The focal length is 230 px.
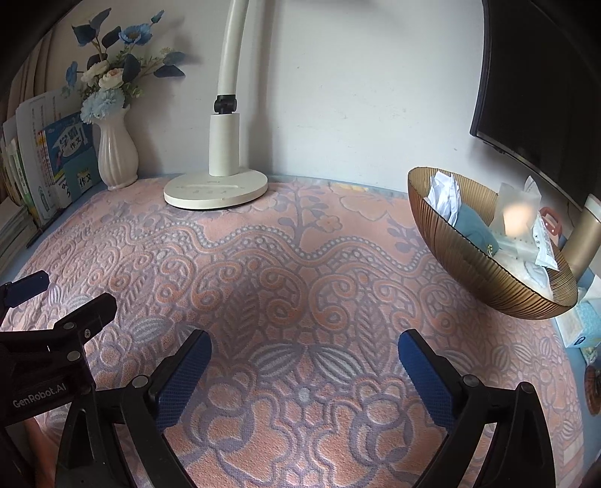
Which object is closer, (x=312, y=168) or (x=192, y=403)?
(x=192, y=403)

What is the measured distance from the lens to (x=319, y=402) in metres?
0.122

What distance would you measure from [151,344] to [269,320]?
9.2 centimetres

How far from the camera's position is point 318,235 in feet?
0.807

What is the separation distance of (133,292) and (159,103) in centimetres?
38.2

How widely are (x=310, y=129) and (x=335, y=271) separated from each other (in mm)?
273

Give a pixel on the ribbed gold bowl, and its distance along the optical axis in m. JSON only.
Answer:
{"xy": [487, 273], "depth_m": 0.132}

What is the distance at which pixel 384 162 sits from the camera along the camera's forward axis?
1.212 feet

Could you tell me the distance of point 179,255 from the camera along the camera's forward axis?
0.205 metres

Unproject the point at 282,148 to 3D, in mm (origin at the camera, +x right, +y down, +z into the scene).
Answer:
(-36, -208, 369)

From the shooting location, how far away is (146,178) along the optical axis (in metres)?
0.371

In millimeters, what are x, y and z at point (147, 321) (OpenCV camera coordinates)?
(-121, 43, 148)

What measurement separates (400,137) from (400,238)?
213 millimetres

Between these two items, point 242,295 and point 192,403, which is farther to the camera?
point 242,295

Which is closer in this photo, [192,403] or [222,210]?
[192,403]

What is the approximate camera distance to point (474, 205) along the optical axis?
292 millimetres

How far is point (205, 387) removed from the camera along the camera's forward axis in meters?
0.121

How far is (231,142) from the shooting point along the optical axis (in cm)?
30.0
